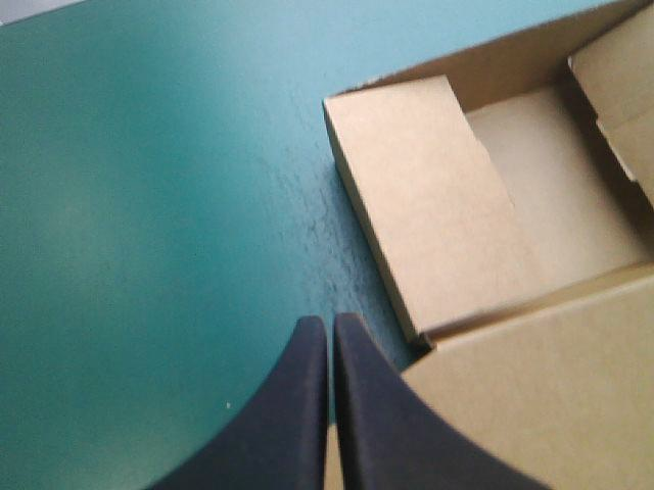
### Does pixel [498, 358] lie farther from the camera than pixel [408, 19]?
No.

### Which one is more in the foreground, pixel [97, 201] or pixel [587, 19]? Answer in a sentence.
It's pixel [587, 19].

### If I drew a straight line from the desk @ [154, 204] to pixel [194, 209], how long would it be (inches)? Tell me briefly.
1.5 inches

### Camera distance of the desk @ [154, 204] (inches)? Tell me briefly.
About 18.0 inches from the camera.

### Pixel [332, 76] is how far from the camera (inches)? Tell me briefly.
Maybe 19.2 inches.

